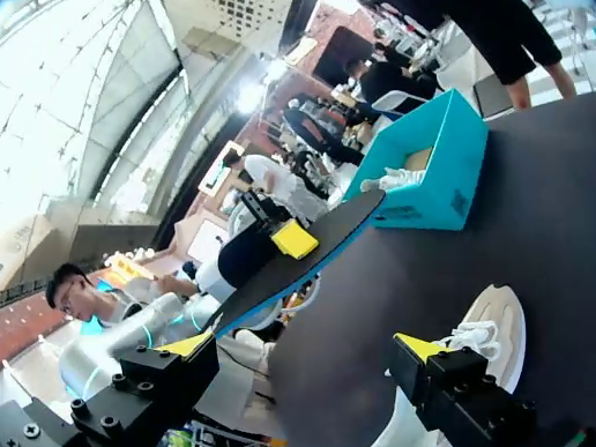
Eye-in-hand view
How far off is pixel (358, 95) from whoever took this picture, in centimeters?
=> Around 259.8 centimeters.
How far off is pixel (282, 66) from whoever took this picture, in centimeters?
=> Around 535.6 centimeters.
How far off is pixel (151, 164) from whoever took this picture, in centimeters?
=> Around 521.0 centimeters.
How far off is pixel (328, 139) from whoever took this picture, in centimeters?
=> Around 301.7 centimeters.
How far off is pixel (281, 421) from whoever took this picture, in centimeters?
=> Around 52.9 centimeters.
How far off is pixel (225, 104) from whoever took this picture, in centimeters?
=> Around 566.7 centimeters.
